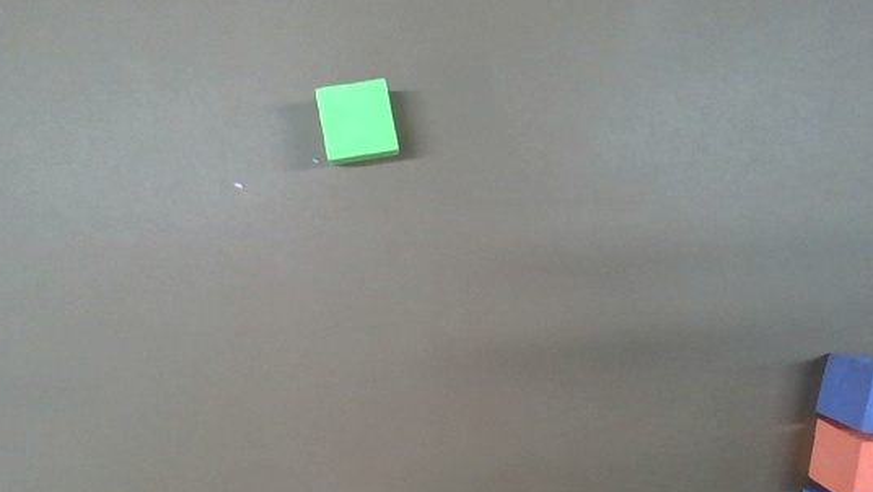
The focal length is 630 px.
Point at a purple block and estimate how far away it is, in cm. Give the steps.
Pixel: (851, 398)
Edge pixels: (851, 355), (851, 427)
Apparent size = 427 - 355 = 72 px
Real size ~ 6.6 cm
Depth = focal length * real size / apparent size = 630 * 6.6 / 72 = 57.8 cm
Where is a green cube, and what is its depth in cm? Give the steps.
Pixel: (355, 111)
Edge pixels: (350, 84), (364, 161)
Apparent size = sqrt((364 - 350)**2 + (161 - 84)**2) = 78 px
Real size ~ 6.3 cm
Depth = focal length * real size / apparent size = 630 * 6.3 / 78 = 50.9 cm
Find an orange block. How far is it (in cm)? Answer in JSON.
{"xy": [847, 461], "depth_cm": 57.9}
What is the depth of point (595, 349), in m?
0.613
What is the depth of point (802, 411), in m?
0.620
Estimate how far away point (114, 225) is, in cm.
60.2
